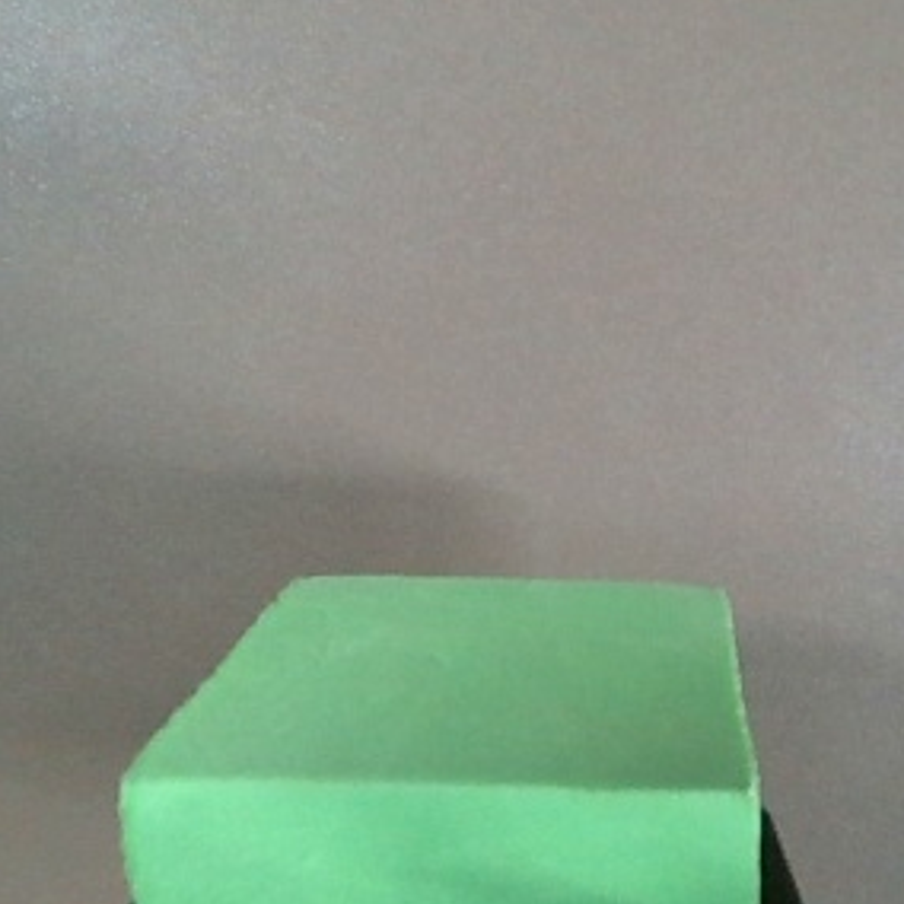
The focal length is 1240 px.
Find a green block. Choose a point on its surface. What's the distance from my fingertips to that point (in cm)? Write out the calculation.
Where the fingertips would meet: at (489, 903), depth: about 16.4 cm
Green block: at (447, 822), depth: about 11.4 cm
Forward = object depth - fingertip depth = 11.4 - 16.4 = -5.0 cm
Right of the fingertips: about -0.1 cm
Down from the fingertips: about -2.6 cm
Distance = sqrt(forward^2 + right^2 + down^2) = sqrt((-5.0)^2 + (-0.1)^2 + (-2.6)^2) = 5.6 cm
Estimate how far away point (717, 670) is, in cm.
14.1
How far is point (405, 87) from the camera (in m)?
0.232
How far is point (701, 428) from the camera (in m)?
0.239
